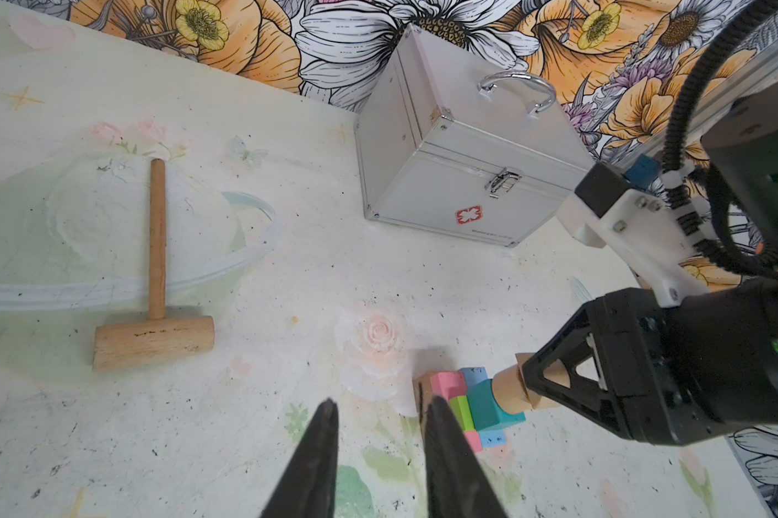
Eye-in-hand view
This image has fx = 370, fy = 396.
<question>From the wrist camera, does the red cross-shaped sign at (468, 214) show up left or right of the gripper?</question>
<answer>Right</answer>
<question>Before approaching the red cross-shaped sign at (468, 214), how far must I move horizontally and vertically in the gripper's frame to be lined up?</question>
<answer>Right: 11.2 centimetres, then down: 12.9 centimetres</answer>
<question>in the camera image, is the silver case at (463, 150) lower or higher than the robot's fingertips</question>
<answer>Higher</answer>
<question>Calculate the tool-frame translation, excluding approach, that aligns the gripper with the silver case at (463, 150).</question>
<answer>Right: 8.6 centimetres, then down: 3.0 centimetres</answer>
